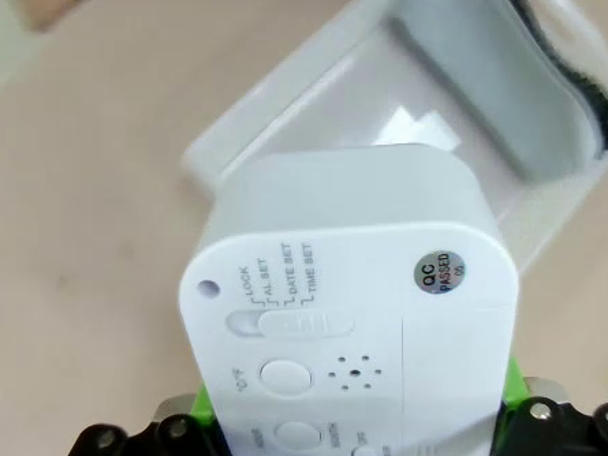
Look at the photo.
Checking the surface at <224, 89> against the small white box located at <350, 262>, the farther from the camera turns out to be the surface at <224, 89>.
Of the surface at <425, 340> and the surface at <125, 49>, the one nearer the lens is the surface at <425, 340>.
From where the picture was taken, the surface at <539, 157> is about 0.346 m away.
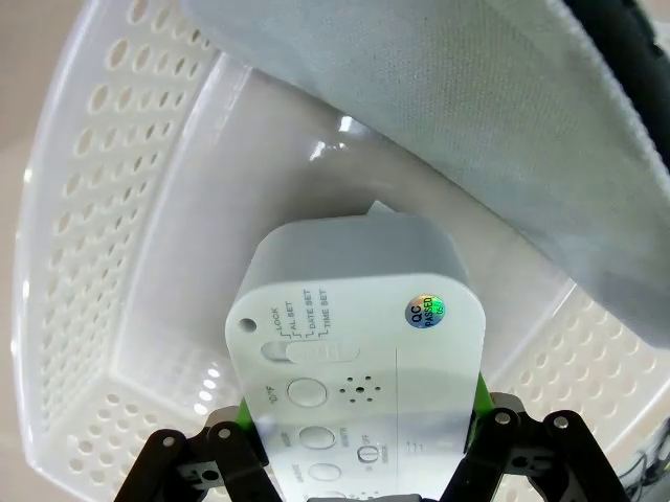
Checking the surface at <245, 145> against the surface at <286, 281>, the farther from the camera turns out to be the surface at <245, 145>.
Of the surface at <565, 378> and the small white box located at <357, 315>, the one nearer the lens is the small white box located at <357, 315>.
From where the picture was taken, the surface at <559, 390> is about 0.145 m away.
